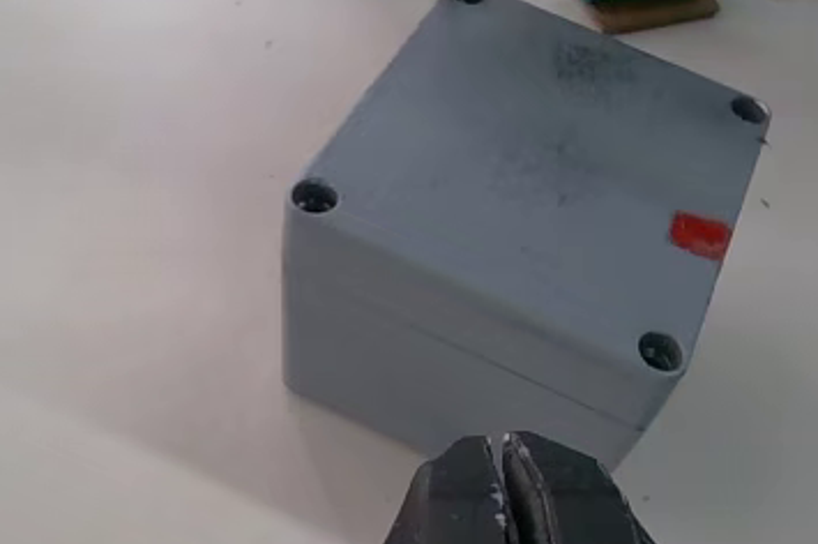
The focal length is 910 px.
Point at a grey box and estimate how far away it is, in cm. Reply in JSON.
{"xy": [510, 227], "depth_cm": 14.2}
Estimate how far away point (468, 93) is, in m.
0.157
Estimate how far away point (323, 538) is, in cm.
16.4
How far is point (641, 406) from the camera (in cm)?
13.8
